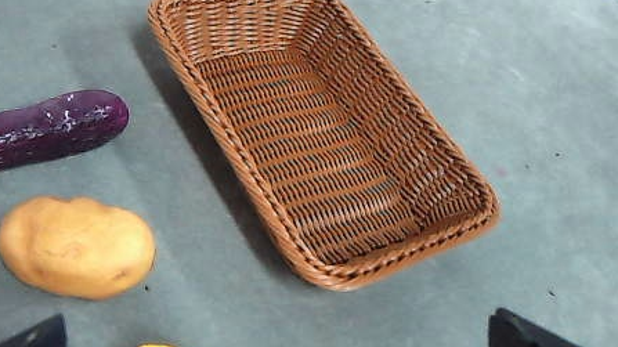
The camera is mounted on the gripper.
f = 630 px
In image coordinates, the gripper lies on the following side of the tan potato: right.
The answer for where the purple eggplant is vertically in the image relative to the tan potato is up.
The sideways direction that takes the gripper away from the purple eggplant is right.
